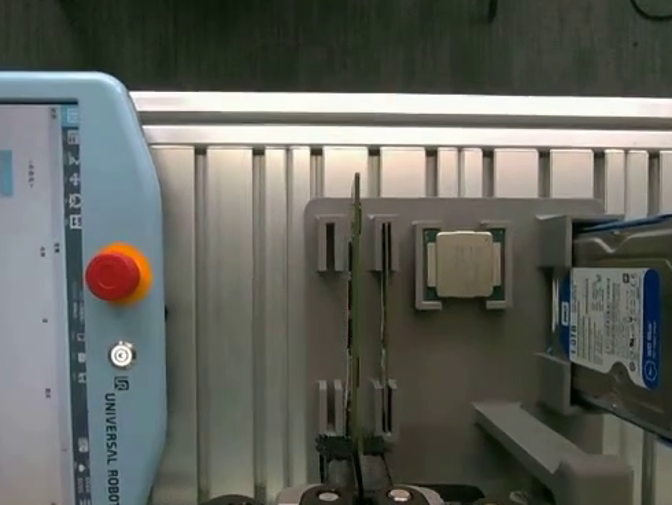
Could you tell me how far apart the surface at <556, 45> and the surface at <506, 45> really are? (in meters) 0.12 metres
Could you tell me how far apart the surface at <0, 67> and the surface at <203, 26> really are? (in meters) 0.46 metres
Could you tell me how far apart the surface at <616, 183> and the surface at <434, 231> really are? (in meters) 0.14 metres
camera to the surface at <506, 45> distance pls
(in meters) 1.27 metres
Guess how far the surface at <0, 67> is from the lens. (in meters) 1.20 metres
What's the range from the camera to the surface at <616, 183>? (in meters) 0.39 metres
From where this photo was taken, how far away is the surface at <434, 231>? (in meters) 0.36 metres
